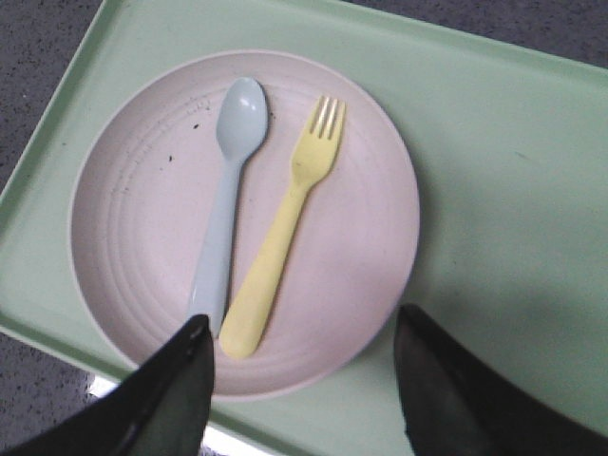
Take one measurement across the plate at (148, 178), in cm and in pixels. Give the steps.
Real span ≈ 19.3 cm
Edges: (86, 161), (405, 282)
Span in the image = √((405 − 86)² + (282 − 161)²) = 341 px
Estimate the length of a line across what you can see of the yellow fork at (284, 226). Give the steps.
Real span ≈ 16.0 cm
Edges: (231, 356), (337, 100)
Span in the image = √((337 − 231)² + (356 − 100)²) = 277 px
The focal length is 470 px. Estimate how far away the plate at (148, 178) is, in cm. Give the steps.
Distance from the camera = focal length × real span ÷ span in the image = 470 × 19.3 ÷ 341 = 26.6 cm
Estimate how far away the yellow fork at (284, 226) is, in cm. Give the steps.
Distance from the camera = focal length × real span ÷ span in the image = 470 × 16.0 ÷ 277 = 27.1 cm
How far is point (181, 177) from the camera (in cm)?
29.1
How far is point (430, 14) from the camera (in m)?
0.31
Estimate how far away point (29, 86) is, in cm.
32.3
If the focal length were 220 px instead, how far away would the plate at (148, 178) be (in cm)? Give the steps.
Distance from the camera = focal length × real span ÷ span in the image = 220 × 19.3 ÷ 341 = 12.5 cm
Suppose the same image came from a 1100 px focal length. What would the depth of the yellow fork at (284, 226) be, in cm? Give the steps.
Distance from the camera = focal length × real span ÷ span in the image = 1100 × 16.0 ÷ 277 = 63.5 cm
